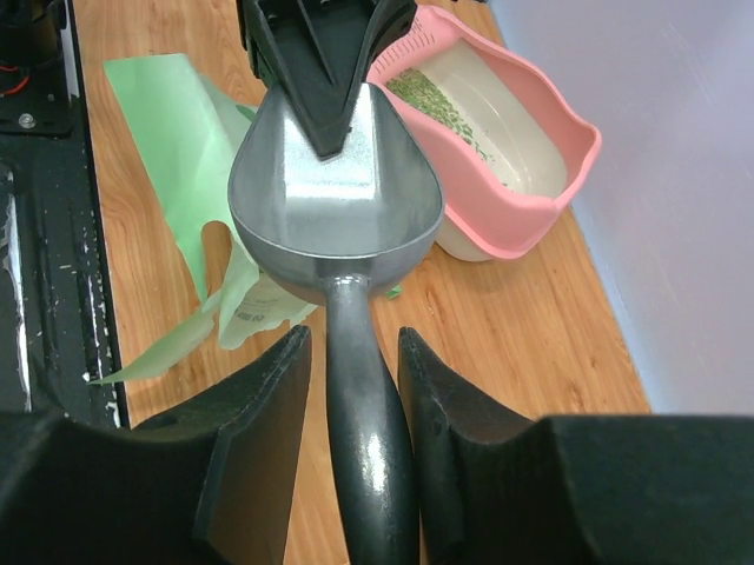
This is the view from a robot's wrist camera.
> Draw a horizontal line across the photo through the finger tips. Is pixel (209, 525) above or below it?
Below.
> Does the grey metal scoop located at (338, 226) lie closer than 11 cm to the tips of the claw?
Yes.
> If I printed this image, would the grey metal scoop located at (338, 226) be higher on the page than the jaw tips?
Yes.
